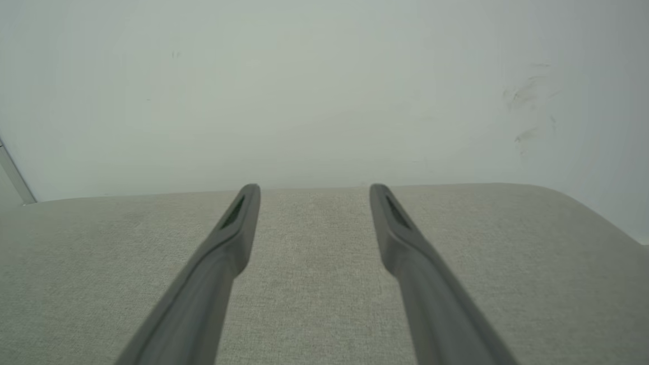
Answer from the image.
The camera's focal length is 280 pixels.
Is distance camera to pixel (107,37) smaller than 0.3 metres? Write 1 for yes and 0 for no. 0
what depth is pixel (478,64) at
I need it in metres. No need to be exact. 0.55 metres.
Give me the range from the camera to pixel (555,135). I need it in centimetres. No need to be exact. 60 centimetres.
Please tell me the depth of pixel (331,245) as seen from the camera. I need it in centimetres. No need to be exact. 33 centimetres.
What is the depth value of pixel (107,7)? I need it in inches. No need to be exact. 21 inches.
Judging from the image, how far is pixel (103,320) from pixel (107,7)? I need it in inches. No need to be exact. 26 inches.
